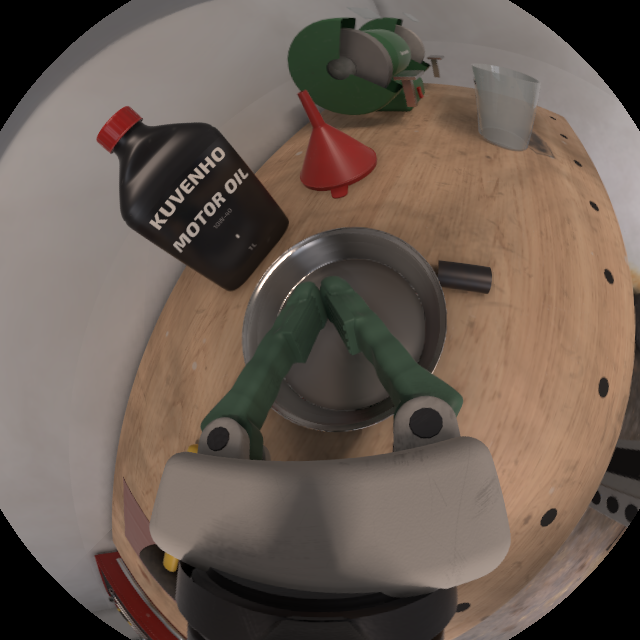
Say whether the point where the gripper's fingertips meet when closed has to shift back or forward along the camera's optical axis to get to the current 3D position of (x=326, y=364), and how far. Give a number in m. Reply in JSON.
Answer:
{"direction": "forward", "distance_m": 0.034}

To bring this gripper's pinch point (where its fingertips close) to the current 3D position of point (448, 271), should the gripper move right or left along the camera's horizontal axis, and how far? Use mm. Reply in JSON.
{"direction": "right", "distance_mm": 94}

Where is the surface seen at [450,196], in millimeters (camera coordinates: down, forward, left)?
(-133, 187, -140)

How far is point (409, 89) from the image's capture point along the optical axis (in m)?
0.183

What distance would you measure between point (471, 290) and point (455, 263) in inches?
0.97

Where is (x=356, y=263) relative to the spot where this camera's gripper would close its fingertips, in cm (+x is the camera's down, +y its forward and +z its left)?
(-3.6, 5.3, -2.9)

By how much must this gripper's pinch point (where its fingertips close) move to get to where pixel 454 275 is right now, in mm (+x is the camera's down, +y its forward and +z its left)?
(-20, 10, -98)

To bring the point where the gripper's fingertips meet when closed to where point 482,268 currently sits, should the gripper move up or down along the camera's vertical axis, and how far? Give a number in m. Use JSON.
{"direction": "up", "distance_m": 0.026}

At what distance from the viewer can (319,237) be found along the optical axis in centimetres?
17.8

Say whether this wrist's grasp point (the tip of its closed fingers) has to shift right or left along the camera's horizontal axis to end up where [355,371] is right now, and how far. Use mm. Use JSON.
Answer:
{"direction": "right", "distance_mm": 24}

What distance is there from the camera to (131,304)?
0.898ft

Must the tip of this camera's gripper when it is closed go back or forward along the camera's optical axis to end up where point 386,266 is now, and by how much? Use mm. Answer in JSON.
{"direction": "forward", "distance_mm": 41}

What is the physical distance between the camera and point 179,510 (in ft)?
0.106

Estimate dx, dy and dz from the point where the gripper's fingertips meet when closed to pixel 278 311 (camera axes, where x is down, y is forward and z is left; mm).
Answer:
(5, 67, 40)

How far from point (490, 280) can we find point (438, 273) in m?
0.043

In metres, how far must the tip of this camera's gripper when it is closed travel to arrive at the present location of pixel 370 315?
0.045

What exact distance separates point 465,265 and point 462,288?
0.059 feet

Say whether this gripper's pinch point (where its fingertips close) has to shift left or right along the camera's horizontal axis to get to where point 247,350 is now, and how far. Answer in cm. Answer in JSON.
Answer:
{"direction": "left", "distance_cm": 5.9}

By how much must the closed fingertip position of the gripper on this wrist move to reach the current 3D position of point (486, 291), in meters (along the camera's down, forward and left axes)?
(-0.009, 0.003, -0.126)

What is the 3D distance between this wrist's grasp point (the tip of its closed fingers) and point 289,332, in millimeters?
43
